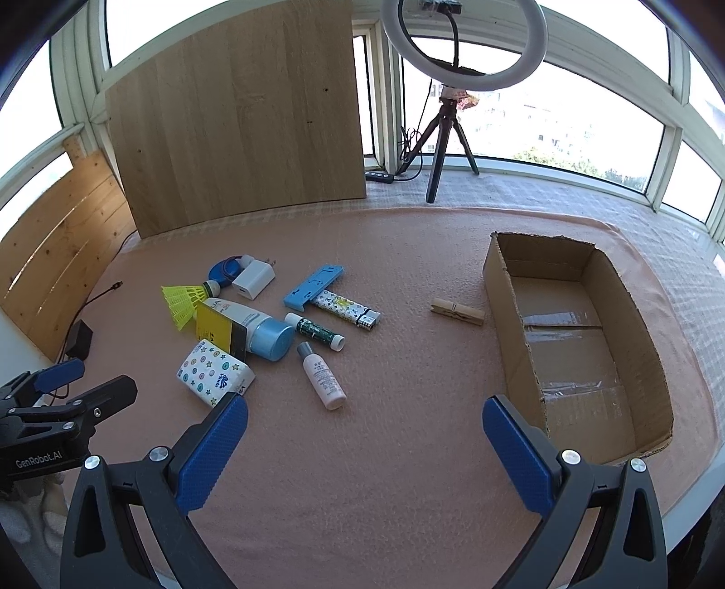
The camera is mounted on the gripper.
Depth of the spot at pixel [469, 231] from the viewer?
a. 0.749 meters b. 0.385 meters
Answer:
b. 0.385 meters
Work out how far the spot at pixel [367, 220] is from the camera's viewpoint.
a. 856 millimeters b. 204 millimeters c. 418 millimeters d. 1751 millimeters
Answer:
c. 418 millimeters
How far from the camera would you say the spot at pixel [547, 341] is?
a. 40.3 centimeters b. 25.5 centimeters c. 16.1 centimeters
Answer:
b. 25.5 centimeters
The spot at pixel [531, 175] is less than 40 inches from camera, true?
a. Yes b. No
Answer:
a. Yes
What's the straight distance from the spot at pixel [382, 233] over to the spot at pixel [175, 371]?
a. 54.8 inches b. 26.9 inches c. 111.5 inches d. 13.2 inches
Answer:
d. 13.2 inches
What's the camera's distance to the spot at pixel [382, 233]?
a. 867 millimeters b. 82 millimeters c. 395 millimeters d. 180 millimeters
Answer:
c. 395 millimeters
